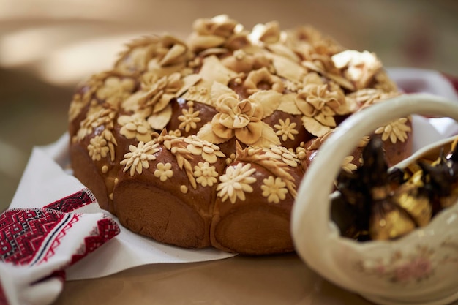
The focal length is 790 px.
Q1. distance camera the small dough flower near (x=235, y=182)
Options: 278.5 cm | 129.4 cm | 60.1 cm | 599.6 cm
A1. 60.1 cm

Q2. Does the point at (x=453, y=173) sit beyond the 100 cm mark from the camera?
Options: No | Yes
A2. No

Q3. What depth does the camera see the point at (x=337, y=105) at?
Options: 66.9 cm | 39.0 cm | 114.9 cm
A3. 66.9 cm

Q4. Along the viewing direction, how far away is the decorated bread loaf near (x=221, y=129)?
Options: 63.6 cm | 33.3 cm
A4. 63.6 cm

